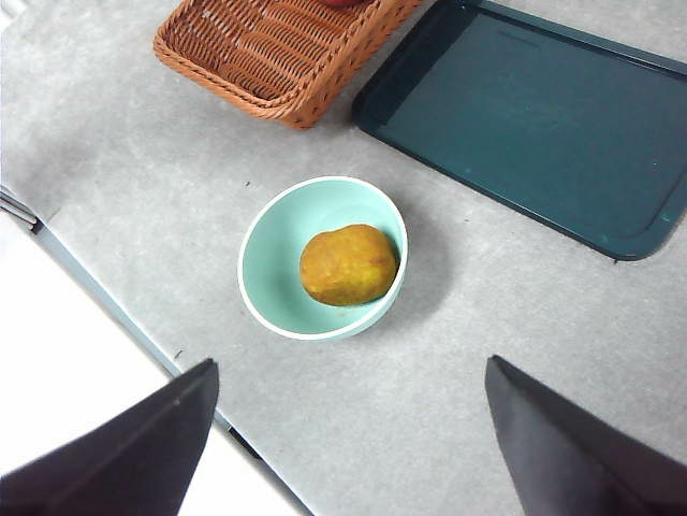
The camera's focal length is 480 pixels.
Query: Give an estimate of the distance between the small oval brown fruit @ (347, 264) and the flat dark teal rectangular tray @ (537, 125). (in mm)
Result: 191
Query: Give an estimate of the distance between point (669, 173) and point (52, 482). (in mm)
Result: 386
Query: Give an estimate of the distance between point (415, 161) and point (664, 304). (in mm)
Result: 204
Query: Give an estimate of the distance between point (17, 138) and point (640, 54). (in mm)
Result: 631
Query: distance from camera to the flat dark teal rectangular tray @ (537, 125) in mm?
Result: 381
